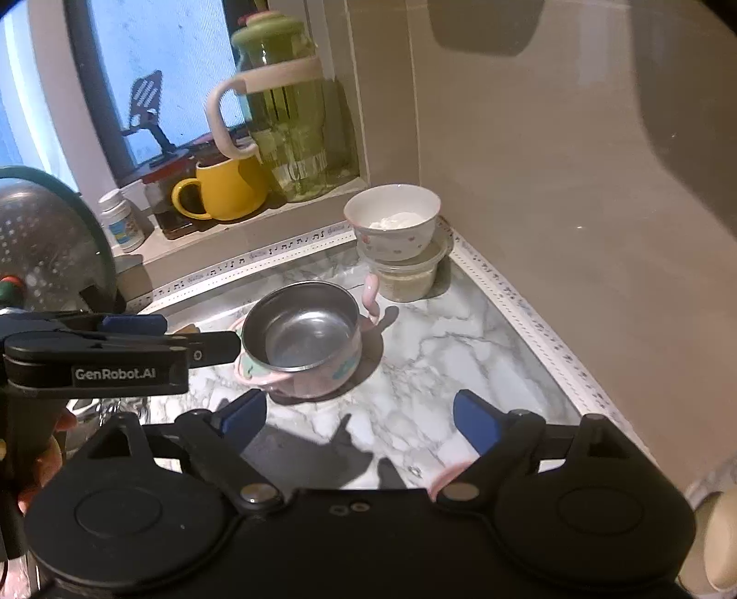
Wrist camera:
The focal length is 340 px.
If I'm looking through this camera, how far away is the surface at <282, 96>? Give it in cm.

approx. 34 cm

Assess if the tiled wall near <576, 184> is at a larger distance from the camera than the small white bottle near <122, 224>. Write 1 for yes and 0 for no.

0

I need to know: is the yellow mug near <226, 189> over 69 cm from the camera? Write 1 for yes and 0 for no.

0

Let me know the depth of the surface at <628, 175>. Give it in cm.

approx. 17 cm

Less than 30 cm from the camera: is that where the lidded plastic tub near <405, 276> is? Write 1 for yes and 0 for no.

0

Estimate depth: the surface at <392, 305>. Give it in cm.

approx. 42 cm

